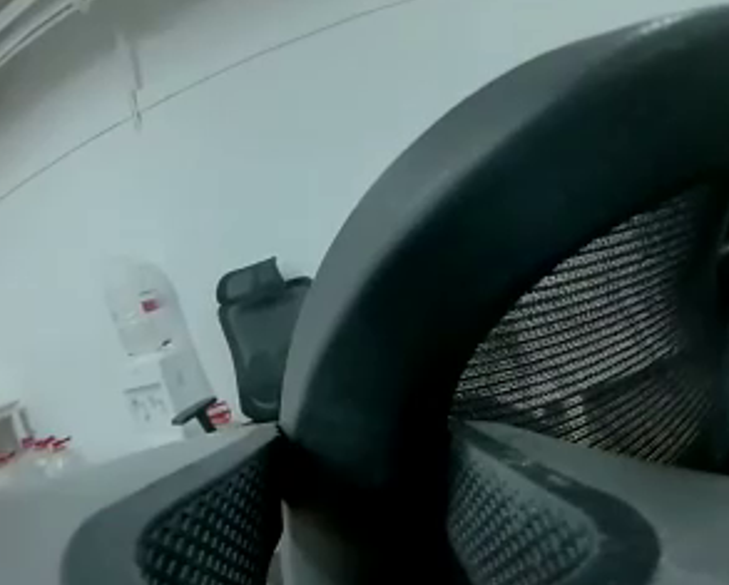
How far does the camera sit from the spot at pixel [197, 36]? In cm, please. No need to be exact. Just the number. 247
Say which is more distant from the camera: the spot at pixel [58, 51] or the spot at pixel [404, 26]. spot at pixel [58, 51]
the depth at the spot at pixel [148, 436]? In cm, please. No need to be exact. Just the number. 239
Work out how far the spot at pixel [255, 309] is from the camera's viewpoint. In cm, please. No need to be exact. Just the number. 245
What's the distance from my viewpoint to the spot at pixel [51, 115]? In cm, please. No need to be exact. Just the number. 273
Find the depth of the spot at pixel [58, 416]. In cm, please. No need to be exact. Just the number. 305
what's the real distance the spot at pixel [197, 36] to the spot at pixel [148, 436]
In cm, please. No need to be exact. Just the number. 307
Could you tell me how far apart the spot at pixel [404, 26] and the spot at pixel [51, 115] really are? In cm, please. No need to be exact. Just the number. 334
